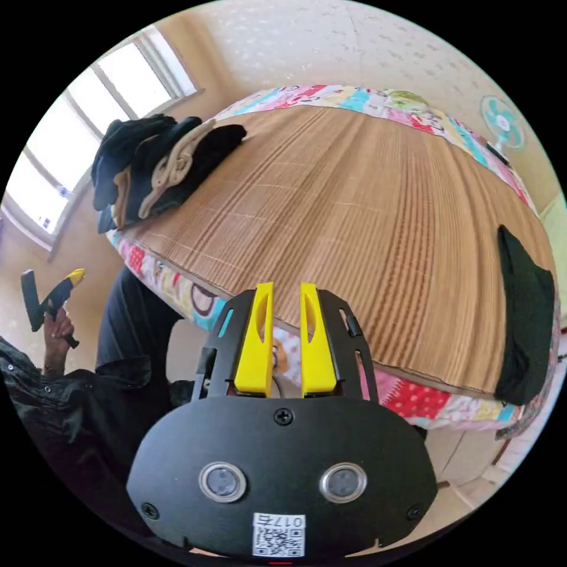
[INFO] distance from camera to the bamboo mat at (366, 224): 220 mm
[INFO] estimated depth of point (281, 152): 323 mm
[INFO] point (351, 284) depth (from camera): 198 mm
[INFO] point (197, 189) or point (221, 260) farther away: point (197, 189)
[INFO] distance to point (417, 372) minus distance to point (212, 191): -176 mm
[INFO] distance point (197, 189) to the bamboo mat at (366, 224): 400 mm
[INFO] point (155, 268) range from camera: 289 mm
